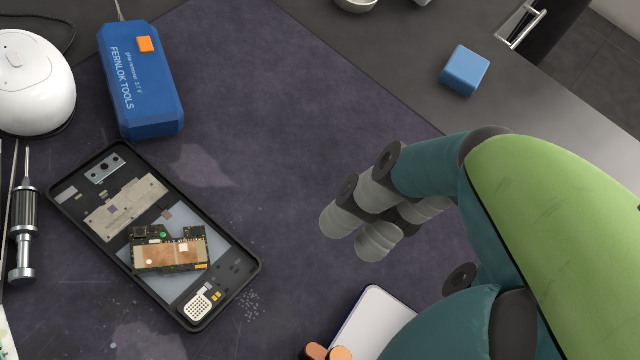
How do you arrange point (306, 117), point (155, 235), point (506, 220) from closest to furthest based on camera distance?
point (506, 220), point (155, 235), point (306, 117)

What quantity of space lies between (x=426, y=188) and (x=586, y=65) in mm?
1943

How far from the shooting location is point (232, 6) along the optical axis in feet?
1.908

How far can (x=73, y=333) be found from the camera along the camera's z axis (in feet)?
1.280

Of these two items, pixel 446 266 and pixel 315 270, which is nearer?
pixel 315 270

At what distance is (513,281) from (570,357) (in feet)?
0.069

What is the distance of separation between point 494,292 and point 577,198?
0.91 inches

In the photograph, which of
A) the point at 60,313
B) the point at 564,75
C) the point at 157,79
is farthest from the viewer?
the point at 564,75

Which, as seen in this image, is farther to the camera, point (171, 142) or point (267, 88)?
point (267, 88)

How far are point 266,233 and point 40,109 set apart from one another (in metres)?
0.197

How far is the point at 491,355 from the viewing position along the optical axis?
0.093m

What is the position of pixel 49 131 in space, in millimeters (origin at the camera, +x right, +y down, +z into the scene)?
(-223, -40, 463)

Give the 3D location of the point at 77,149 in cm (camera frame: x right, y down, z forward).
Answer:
(-19.9, -2.5, 46.1)

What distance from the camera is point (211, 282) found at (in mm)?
425

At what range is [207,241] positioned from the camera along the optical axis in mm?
445

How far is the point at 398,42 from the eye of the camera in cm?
61.6

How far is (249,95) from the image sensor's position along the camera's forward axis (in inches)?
20.83

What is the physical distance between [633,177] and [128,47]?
0.523m

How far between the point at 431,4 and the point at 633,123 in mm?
1406

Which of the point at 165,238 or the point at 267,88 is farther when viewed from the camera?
the point at 267,88

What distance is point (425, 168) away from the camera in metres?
0.158

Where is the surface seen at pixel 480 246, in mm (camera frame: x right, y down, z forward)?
(33, 14, 114)

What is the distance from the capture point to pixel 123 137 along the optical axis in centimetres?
46.9
